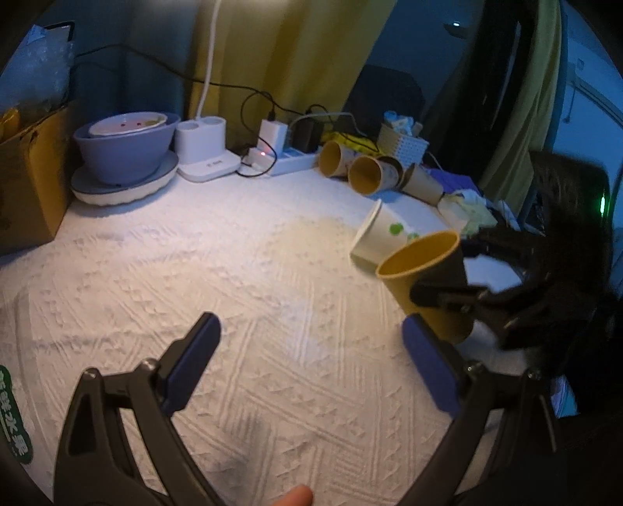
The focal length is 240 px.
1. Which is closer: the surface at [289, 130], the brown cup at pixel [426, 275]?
The brown cup at pixel [426, 275] sits closer.
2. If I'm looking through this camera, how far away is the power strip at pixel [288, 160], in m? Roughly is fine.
Its depth is about 0.39 m.
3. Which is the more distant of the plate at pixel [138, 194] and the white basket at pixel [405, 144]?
I'd go with the white basket.
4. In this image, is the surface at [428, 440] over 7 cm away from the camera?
yep
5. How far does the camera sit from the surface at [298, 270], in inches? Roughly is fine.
It's 9 in away.
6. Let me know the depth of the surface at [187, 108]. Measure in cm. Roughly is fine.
It's 30 cm away.
